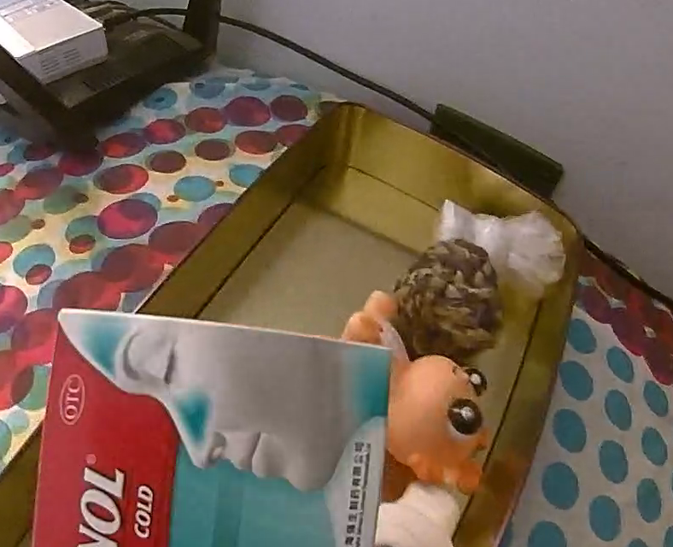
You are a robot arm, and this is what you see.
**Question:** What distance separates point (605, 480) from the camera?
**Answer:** About 23.7 cm.

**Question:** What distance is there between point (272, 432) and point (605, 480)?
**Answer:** Roughly 22.7 cm.

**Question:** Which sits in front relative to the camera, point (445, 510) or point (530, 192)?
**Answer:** Point (445, 510), by the look of it.

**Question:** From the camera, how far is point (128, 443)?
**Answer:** 8.1 cm.

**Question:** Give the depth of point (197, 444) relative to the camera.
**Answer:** 8.5 cm, roughly.

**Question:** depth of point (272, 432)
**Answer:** Approximately 9.0 cm.

